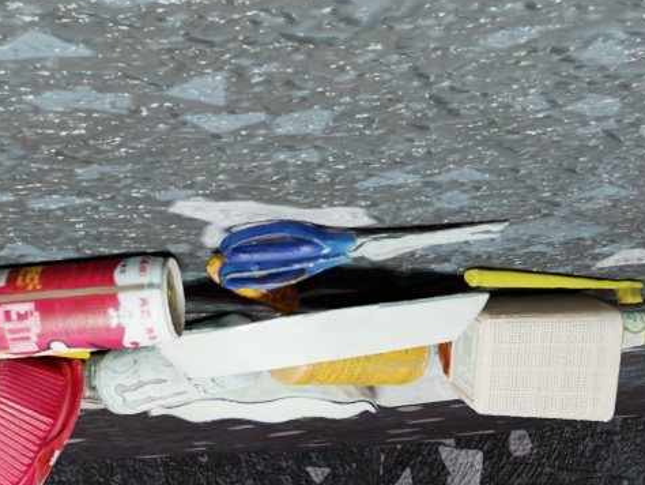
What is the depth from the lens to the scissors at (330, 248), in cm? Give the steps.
Opposite edges: (217, 278), (506, 221)
Actual span parallel to the image plane ≈ 17.1 cm
Span in the image = √((506 − 217)² + (278 − 221)²) = 295 px
Focal length ≈ 1250 px
Depth = focal length × actual span / span in the image = 1250 × 17.1 / 295 = 72.5 cm
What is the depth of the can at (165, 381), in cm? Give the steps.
Opposite edges: (87, 372), (250, 322)
Actual span parallel to the image plane ≈ 14.0 cm
Span in the image = √((250 − 87)² + (372 − 322)²) = 170 px
Depth = focal length × actual span / span in the image = 1250 × 14.0 / 170 = 102.9 cm
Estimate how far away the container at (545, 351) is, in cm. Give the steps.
Opposite edges: (447, 361), (620, 361)
Actual span parallel to the image plane ≈ 13.6 cm
Span in the image = 620 − 447 = 173 px
Depth = focal length × actual span / span in the image = 1250 × 13.6 / 173 = 98.3 cm
